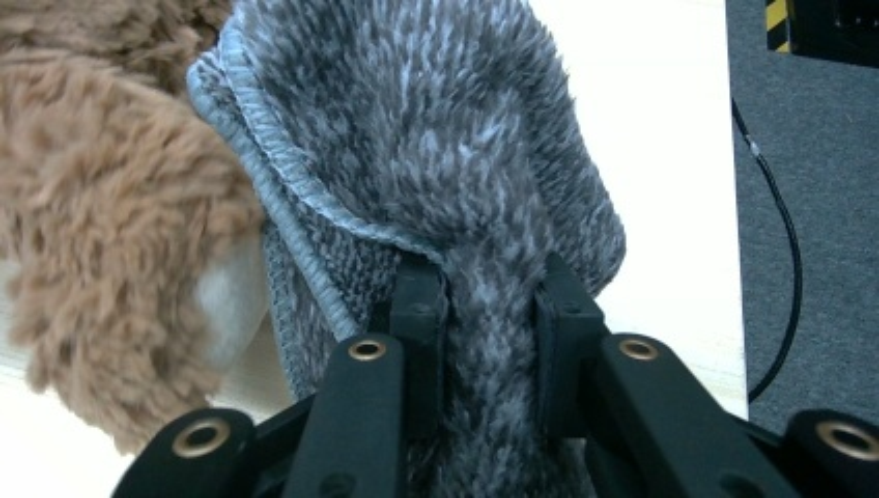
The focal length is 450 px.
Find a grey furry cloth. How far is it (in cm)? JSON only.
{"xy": [388, 108], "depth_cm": 8.4}
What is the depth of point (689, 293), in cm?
18.1
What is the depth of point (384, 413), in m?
0.058
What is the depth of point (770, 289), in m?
0.896
